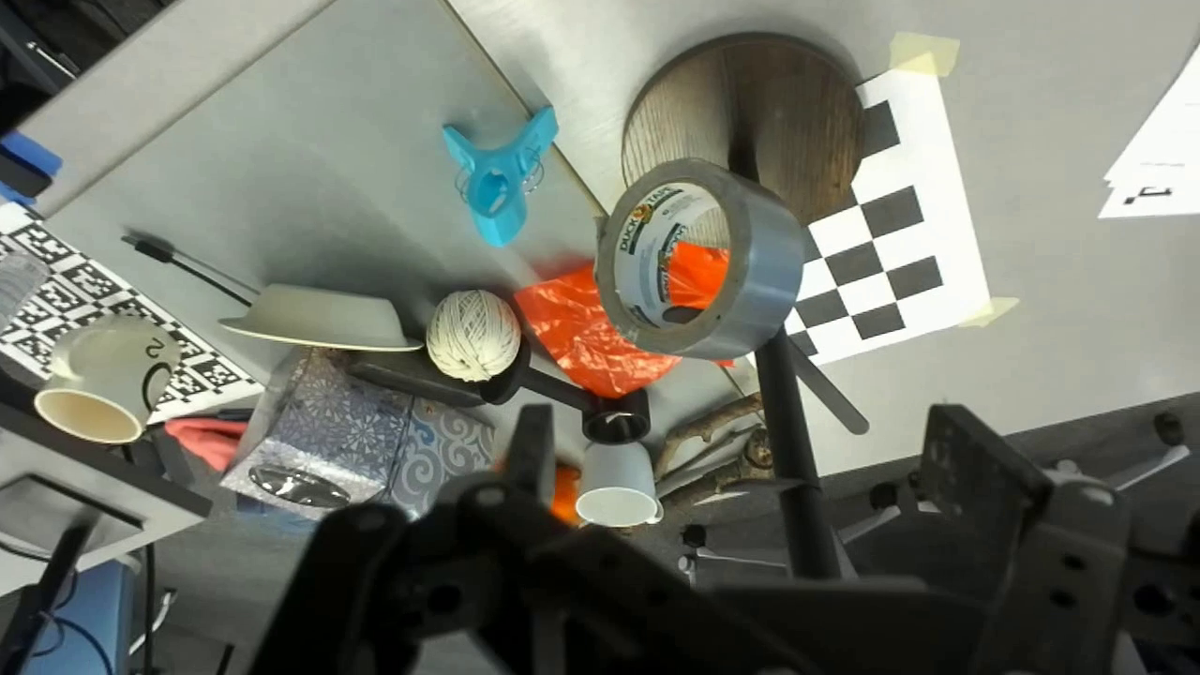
1. Suppose the blue clamp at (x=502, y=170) and the gray masking tape swapped positions. From the camera's view, which side of the blue clamp would the gray masking tape sit on, right or left?
left
2. Along the camera's left-right direction, which way would the gray masking tape have to move to get closer to the blue clamp: right or left?
left
